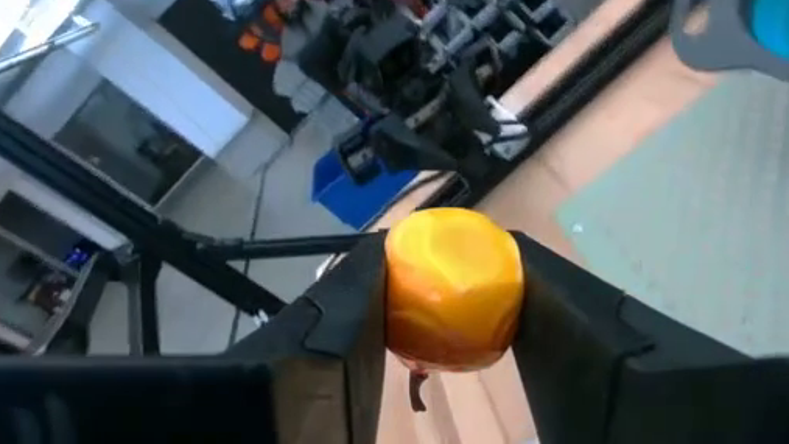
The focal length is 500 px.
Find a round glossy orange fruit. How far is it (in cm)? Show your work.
Pixel: (455, 262)
Opposite edges: (454, 209), (454, 370)
Apparent size = 370 - 209 = 161 px
Actual size ~ 2.9 cm
Distance = focal length * actual size / apparent size = 500 * 2.9 / 161 = 9.0 cm
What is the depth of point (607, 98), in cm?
63.5
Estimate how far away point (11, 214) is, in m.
4.712
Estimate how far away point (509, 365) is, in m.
0.483
